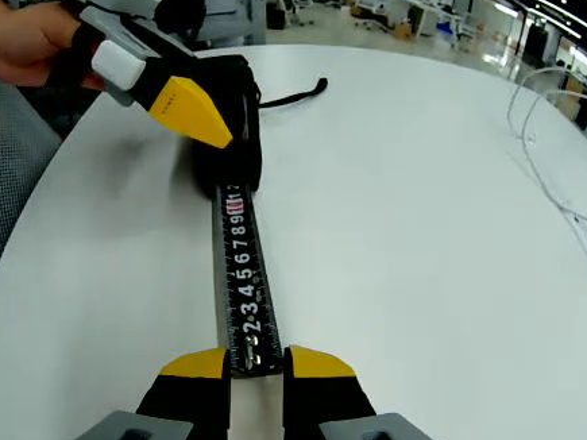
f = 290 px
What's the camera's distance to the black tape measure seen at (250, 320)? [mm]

Roughly 118 millimeters.

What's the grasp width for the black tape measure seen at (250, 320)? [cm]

Roughly 2.2 centimeters.

